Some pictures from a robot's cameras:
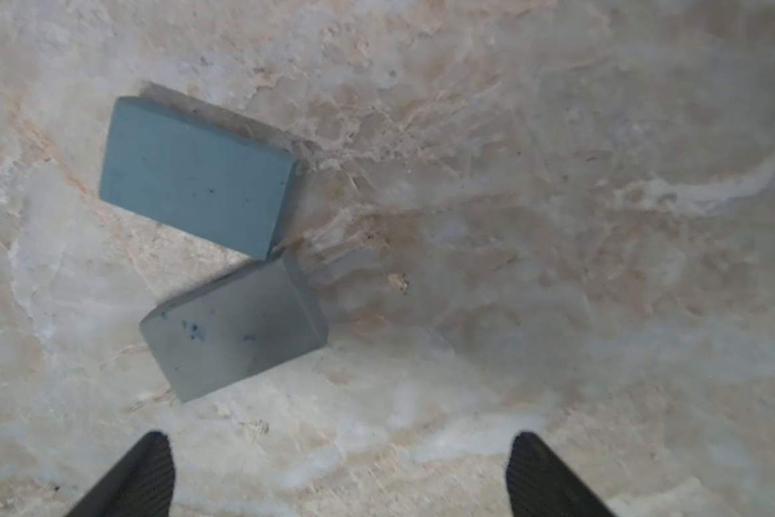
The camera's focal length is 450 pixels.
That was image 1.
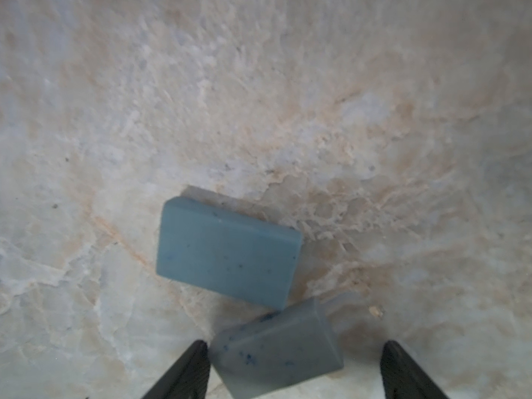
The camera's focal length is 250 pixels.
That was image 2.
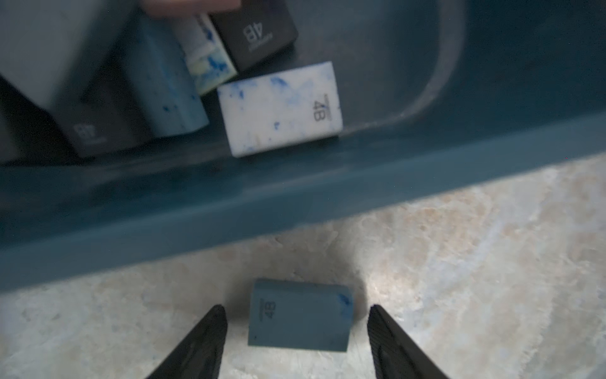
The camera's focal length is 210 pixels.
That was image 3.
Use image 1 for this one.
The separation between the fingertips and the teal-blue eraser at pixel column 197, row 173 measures 3 in.
